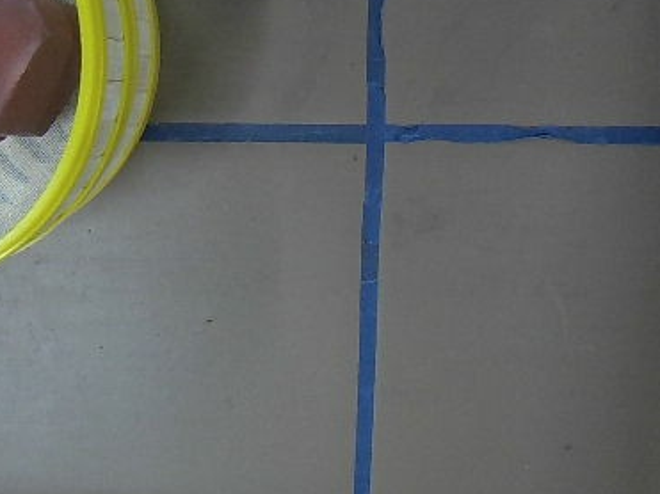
The 3D distance between the surface at (381, 118) and the surface at (358, 340) comes to thirteen centimetres.
From the viewpoint of this photo, the surface at (358, 340) is forty-eight centimetres away.
The depth of the surface at (381, 118) is forty-six centimetres.
In the real scene, the surface at (479, 471) and the surface at (390, 478) are separated by six centimetres, point to point.
The distance between the lens and the surface at (559, 473) is fifty centimetres.
